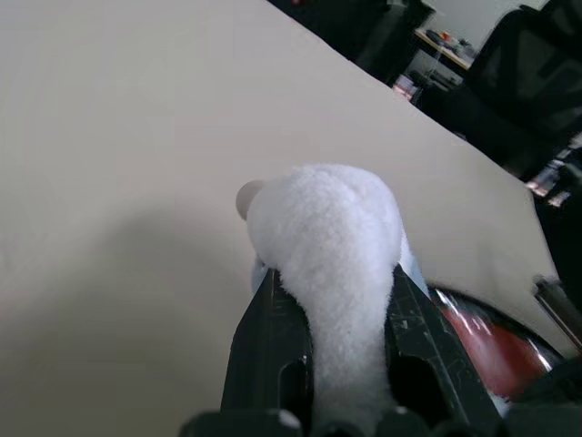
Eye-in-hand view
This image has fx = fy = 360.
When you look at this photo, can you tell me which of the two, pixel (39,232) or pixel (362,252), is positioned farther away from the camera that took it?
pixel (39,232)
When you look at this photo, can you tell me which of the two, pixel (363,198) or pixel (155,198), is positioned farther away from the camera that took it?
pixel (155,198)
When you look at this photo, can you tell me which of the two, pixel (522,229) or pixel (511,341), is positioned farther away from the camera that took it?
pixel (522,229)
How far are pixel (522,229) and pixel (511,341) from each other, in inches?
9.8 inches
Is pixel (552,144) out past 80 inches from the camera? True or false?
false
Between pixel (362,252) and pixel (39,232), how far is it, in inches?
5.5 inches
